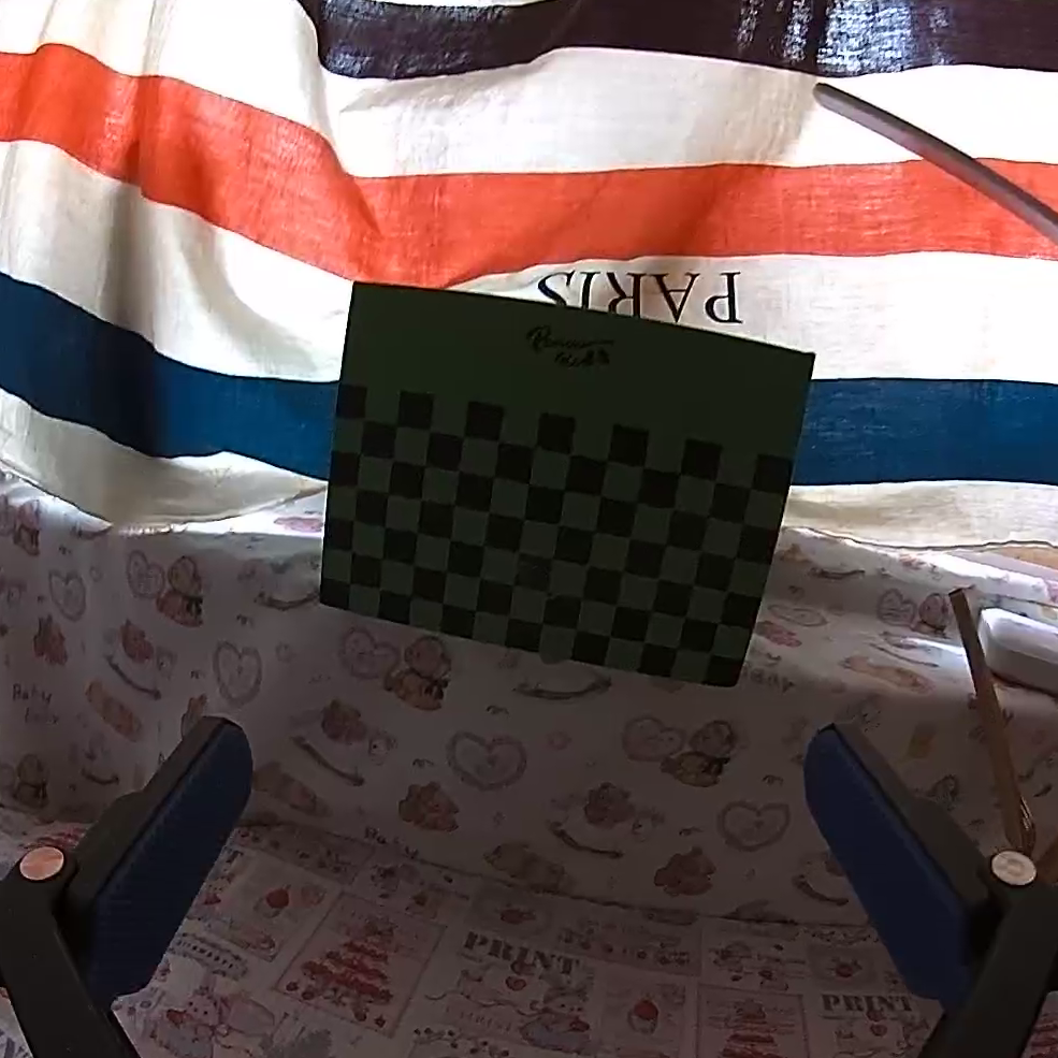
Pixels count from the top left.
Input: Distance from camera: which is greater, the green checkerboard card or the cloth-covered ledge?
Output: The cloth-covered ledge lies farther out.
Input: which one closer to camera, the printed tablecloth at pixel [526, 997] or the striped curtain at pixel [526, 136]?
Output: The printed tablecloth, by the look of it.
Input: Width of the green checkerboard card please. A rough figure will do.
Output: Close to 17 cm.
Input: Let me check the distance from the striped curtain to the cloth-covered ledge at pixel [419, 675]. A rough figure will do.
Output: Close to 26 cm.
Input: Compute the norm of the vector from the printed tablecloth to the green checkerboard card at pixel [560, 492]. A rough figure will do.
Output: They're about 22 cm apart.
